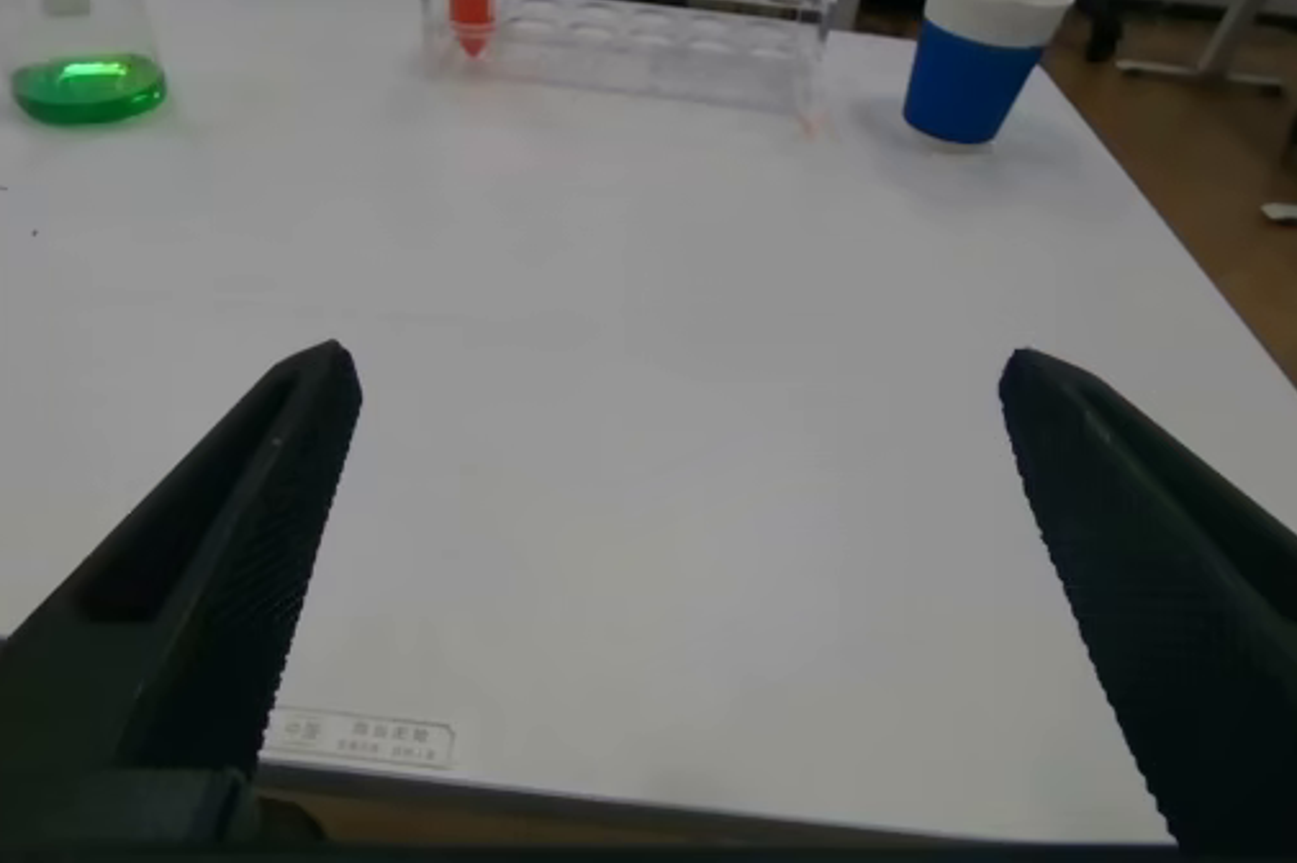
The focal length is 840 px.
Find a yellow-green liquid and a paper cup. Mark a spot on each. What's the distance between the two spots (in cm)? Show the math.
Yellow-green liquid: pixel (106, 88), depth ≈ 42.0 cm
Paper cup: pixel (987, 32), depth ≈ 44.6 cm
Gap across the image ≈ 46.1 cm
Depth gap = 44.6 - 42.0 = 2.6 cm
Total distance = √(gap across the image² + depth gap²) = √(46.1² + 2.6²) = 46.2 cm
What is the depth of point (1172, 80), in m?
2.634
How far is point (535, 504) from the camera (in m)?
0.278
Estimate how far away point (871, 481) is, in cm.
30.1
